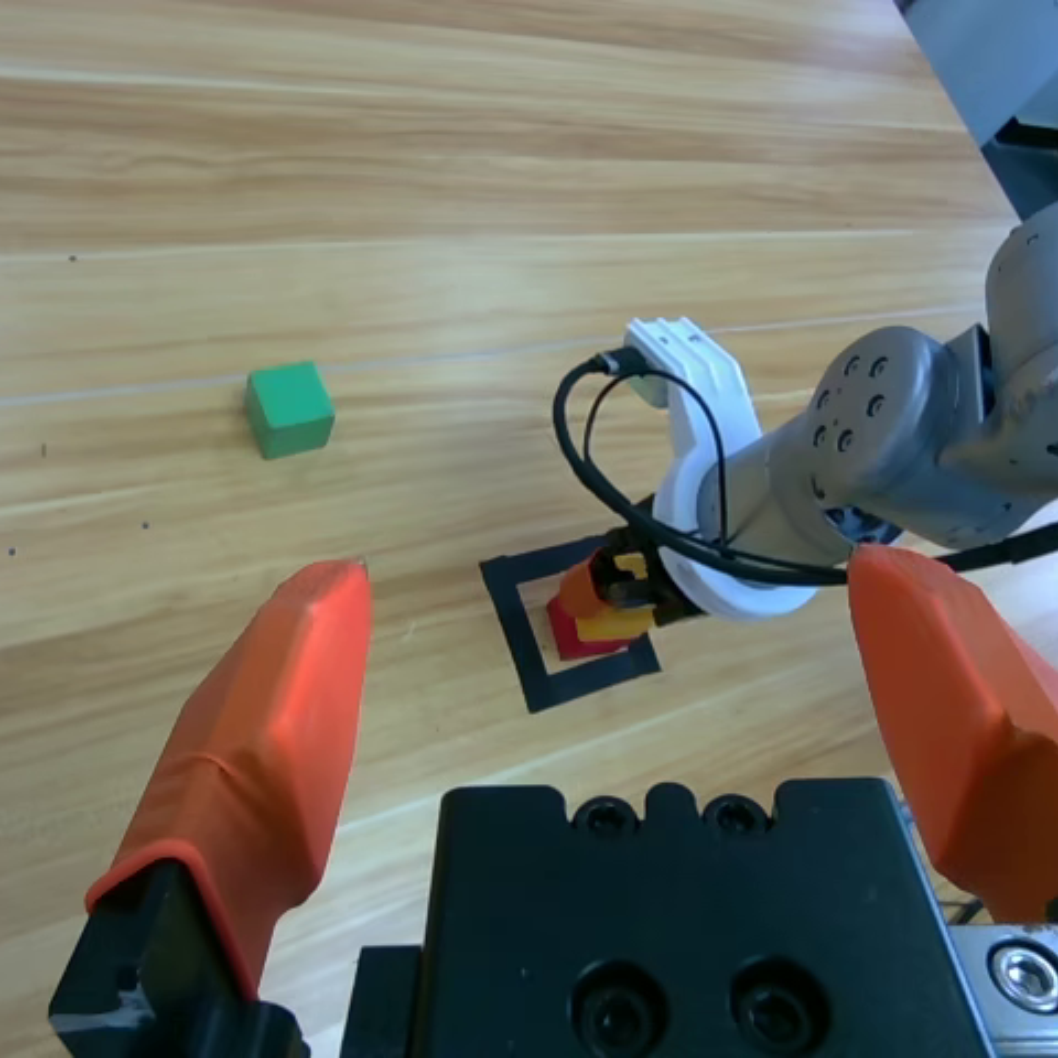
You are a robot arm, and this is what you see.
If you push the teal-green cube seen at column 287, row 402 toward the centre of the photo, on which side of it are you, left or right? Left.
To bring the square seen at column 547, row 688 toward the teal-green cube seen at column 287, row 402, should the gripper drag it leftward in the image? Yes.
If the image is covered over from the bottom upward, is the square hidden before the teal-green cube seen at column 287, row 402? Yes.
